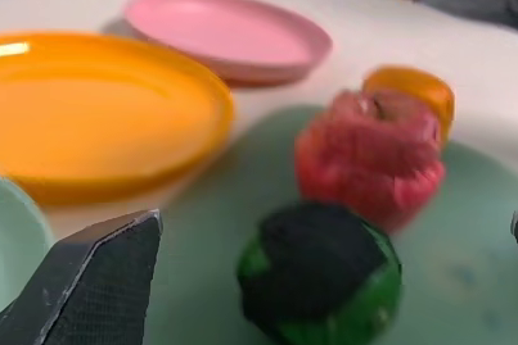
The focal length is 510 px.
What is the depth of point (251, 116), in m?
0.374
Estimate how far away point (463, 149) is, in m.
0.391
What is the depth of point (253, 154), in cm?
32.9
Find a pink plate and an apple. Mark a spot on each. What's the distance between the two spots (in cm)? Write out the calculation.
Pink plate: pixel (253, 41), depth ≈ 50.4 cm
Apple: pixel (366, 157), depth ≈ 23.7 cm
Offset in the image plane ≈ 14.8 cm
Depth offset = 50.4 - 23.7 = 26.7 cm
Distance = sqrt(offset in the image plane^2 + depth offset^2) = sqrt(14.8^2 + 26.7^2) = 30.5 cm
